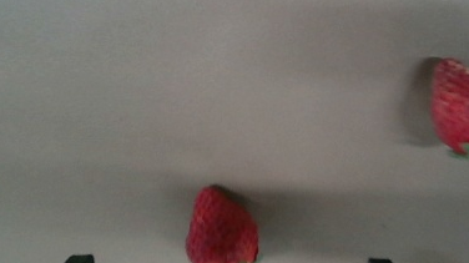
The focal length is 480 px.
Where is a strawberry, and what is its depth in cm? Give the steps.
Position in the image: (222, 232)
Edges: (188, 231), (258, 231)
Span in the image = 258 - 188 = 70 px
Actual span ≈ 3.0 cm
Depth = focal length · actual span / span in the image = 480 · 3.0 / 70 = 20.6 cm
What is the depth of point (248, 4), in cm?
19.0
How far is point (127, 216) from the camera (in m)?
0.226
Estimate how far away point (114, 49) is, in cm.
20.2
